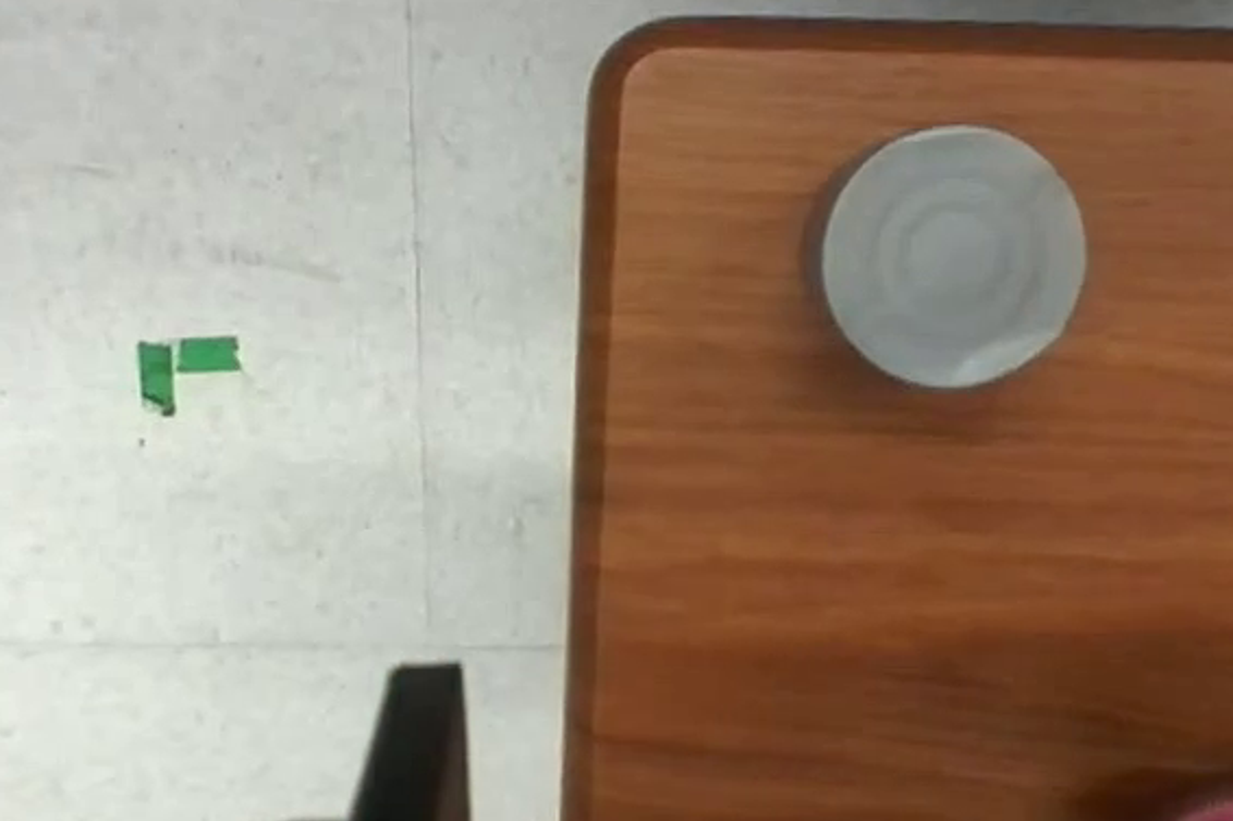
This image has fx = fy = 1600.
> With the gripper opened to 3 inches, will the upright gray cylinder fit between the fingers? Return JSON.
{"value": true}
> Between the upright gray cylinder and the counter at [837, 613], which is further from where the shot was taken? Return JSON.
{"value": "counter"}
